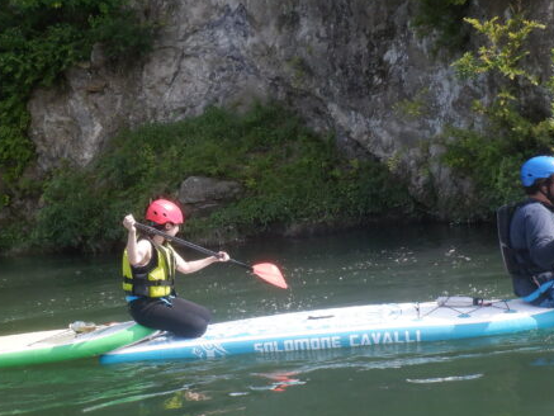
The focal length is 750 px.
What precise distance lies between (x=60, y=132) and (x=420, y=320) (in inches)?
519

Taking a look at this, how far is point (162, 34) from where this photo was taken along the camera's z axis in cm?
1727

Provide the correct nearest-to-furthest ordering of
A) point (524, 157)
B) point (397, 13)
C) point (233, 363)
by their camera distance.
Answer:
1. point (233, 363)
2. point (524, 157)
3. point (397, 13)

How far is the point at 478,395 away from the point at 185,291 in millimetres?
5924

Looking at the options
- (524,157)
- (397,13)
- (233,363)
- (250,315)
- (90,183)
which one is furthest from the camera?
(90,183)

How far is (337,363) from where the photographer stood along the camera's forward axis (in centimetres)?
561

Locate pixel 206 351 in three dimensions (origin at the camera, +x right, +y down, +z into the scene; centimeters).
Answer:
(-59, 119, 614)

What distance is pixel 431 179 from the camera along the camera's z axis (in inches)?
515

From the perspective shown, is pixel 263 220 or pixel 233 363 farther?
pixel 263 220

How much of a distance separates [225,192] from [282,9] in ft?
12.7

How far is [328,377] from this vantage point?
5.23 meters

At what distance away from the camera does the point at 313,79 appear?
49.4 ft

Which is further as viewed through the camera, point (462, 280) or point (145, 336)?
point (462, 280)

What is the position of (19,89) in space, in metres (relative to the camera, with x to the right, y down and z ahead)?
(-6.06, -2.79, 17.56)

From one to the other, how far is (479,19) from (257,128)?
5.89 m

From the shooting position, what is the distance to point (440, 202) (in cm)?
1316

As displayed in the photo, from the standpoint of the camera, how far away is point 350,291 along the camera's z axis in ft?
28.6

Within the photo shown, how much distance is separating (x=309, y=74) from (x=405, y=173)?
9.54 feet

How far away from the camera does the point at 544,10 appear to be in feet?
34.0

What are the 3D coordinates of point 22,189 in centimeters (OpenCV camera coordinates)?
(-601, -44, 1749)

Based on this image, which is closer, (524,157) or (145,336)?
(145,336)

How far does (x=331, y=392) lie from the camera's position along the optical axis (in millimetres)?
4843

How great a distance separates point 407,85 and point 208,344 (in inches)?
327
